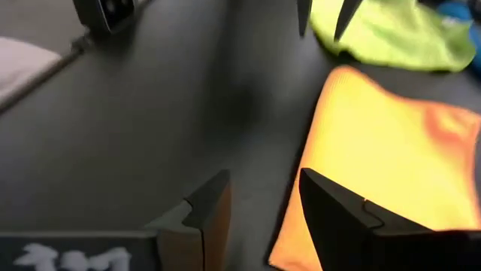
Prompt: Must the jaws be moved left so they line up with the cloth at pixel (391, 142)? (yes/no)
Response: No.

Prompt: Must the jaws be moved left so they line up with the lime green towel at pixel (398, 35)? (yes/no)
Response: No.

Prompt: The lime green towel: how far in front of the fingers, along the direction the hand points?
Response: 27.8 centimeters from the fingertips.

Prompt: Is the cloth at pixel (391, 142) beyond where the jaws end up after a 20 centimeters advance along their pointing direction? (yes/no)
Response: No.

Prompt: Going by the picture from the wrist, should the gripper shift up or shift down to point at the lime green towel?
Response: The gripper should go up.

